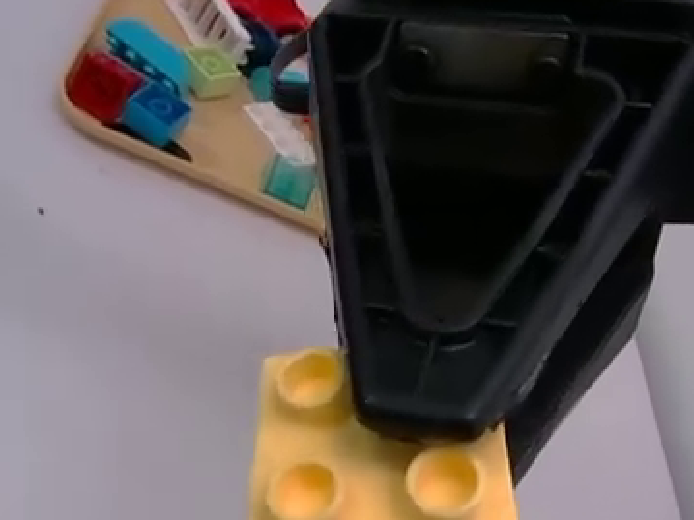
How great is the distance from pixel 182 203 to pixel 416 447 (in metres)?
0.430

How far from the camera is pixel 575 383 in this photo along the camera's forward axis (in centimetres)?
12.7

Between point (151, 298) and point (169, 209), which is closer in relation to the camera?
point (151, 298)

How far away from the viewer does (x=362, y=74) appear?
0.122 m

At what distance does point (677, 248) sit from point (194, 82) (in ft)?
1.506

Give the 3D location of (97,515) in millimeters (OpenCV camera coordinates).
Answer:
(-114, 117, 347)

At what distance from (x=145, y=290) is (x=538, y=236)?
37.2cm

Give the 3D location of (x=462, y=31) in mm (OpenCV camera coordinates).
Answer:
(19, -37, 124)

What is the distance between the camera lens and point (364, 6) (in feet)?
0.428

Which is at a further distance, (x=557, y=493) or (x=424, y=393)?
(x=557, y=493)

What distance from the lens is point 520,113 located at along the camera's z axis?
122mm

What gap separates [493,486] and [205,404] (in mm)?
343

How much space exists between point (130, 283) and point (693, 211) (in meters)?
0.344

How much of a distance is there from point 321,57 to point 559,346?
2.44 inches

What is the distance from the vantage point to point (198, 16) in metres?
0.613

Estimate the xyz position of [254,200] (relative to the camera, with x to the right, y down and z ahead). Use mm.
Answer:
(-62, -40, 522)

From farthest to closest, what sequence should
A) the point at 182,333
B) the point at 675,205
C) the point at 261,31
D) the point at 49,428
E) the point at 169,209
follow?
the point at 261,31 > the point at 169,209 > the point at 182,333 > the point at 49,428 > the point at 675,205

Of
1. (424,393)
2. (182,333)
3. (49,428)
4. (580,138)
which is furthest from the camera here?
(182,333)

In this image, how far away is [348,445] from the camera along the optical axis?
0.093m

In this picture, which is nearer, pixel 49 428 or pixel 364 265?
pixel 364 265

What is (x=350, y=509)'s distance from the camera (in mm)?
88

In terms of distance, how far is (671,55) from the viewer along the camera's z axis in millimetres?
116

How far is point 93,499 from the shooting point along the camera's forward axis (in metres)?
0.351
